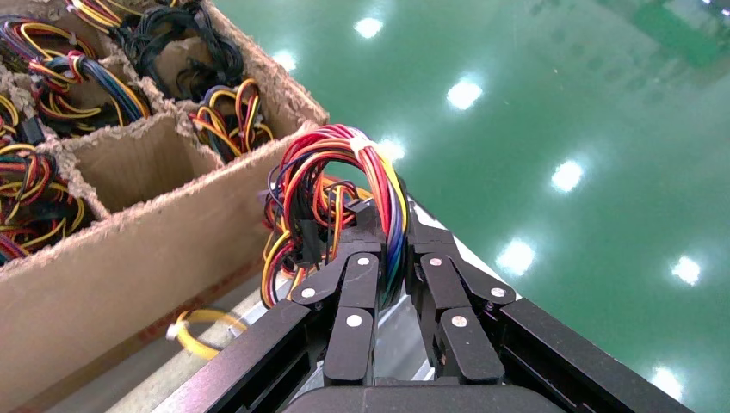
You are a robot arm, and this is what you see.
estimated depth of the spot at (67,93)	32.7cm
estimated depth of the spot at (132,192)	35.8cm
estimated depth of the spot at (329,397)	6.4cm
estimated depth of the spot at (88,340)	29.1cm
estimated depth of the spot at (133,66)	35.4cm
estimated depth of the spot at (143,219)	26.1cm
